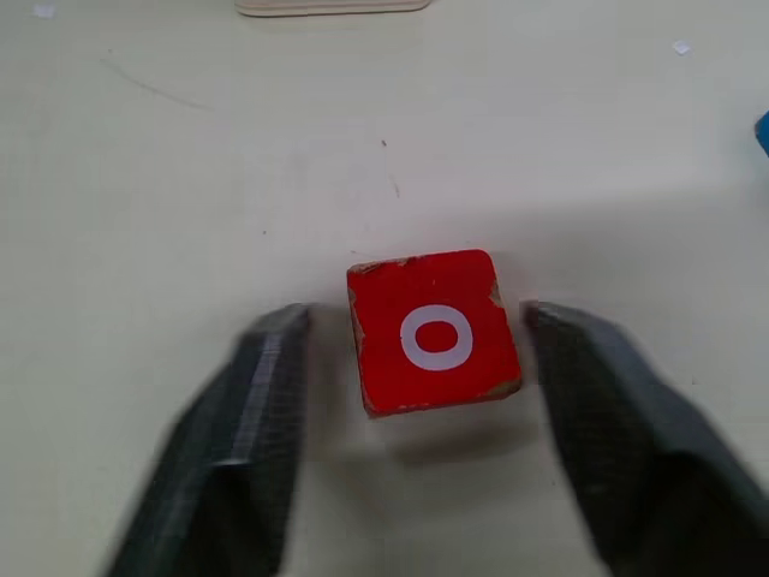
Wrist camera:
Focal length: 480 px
Width across the block located at (434, 337), please. In centimeters, please. Return JSON.

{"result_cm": 3.0}

